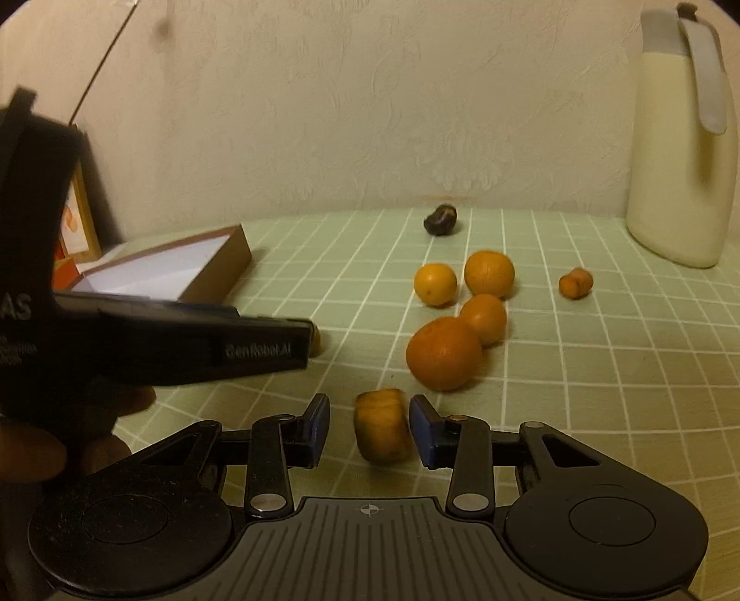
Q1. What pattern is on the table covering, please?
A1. A grid of pale lines

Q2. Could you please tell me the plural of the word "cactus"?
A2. Cacti or cactuses

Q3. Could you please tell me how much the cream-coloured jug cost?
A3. Can't tell from the photo.

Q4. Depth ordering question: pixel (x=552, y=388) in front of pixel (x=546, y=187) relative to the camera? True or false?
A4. true

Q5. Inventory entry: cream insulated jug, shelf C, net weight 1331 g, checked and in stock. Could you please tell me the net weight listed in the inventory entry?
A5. The listed net weight is 1331 g.

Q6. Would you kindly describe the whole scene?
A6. A black gripper is reaching over a table, with a small amber-brown chunk between its jaws. Beyond it are several round orange fruits and a couple of small brown pieces. A cream jug stands at the right, and an open box with a white interior sits at the left, in front of a pale wall.

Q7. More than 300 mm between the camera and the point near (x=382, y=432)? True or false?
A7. false

